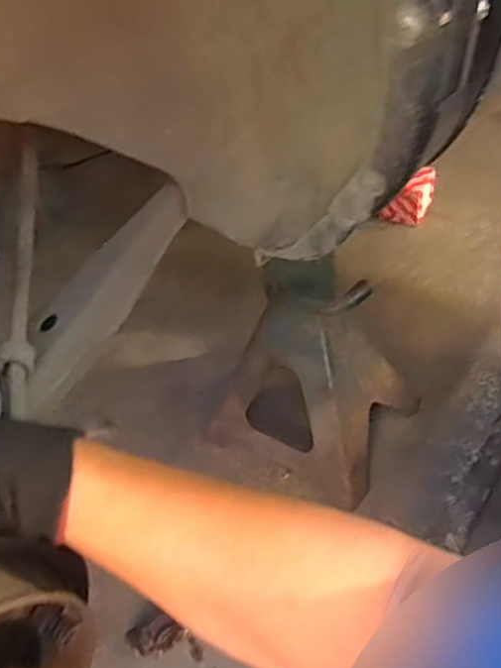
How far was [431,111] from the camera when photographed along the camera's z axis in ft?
1.157

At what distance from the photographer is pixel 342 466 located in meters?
0.791

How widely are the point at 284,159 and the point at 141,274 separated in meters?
0.182

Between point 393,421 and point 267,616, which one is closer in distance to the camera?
point 267,616

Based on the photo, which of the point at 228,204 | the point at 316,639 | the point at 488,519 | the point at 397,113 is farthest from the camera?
the point at 488,519

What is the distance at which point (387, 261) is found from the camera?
1.219 meters

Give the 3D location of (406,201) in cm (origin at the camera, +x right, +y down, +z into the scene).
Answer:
(31.6, -26.5, 122.8)

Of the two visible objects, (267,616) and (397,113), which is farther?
(397,113)

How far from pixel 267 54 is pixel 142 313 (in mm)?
726

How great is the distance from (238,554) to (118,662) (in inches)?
20.40

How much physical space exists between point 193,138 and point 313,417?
1.264ft

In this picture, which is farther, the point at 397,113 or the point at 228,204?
the point at 228,204

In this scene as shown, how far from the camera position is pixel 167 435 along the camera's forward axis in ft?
3.339

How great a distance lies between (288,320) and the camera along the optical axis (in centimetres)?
74.4

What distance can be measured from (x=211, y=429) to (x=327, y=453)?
7.90 inches

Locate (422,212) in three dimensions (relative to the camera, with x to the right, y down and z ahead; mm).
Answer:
(363, -253, 1276)

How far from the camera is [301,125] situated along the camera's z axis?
498 mm

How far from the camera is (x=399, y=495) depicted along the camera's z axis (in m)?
0.799

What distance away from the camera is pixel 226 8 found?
0.442 m

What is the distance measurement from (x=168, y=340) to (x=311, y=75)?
73.5 centimetres

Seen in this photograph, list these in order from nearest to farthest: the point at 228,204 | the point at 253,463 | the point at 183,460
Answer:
the point at 228,204, the point at 253,463, the point at 183,460

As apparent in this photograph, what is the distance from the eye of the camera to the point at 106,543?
300 millimetres

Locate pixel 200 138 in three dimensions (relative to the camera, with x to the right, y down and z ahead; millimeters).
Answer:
(-41, -167, 550)
